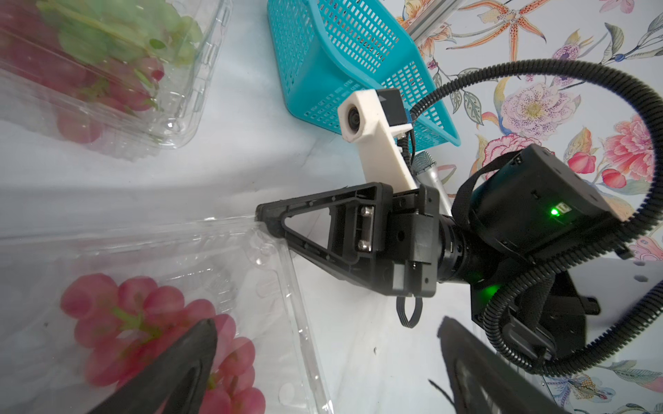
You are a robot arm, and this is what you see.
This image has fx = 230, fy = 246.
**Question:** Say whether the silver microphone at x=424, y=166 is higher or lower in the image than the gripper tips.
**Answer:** In the image, the silver microphone at x=424, y=166 appears higher than the gripper tips.

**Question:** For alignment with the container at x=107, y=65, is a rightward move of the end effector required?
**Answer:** Nope

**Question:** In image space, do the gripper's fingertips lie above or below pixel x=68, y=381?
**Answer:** The gripper's fingertips appear above pixel x=68, y=381 in the photo.

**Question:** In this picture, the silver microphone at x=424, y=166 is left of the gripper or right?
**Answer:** The silver microphone at x=424, y=166? right.

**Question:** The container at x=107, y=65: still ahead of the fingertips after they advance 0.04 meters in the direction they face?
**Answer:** Yep

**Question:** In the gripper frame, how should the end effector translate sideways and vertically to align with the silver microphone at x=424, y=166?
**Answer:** It's 191 millimeters to the right and 60 millimeters down in the gripper's frame.

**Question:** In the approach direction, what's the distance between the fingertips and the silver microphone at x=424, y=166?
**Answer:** About 378 millimeters along the axis.

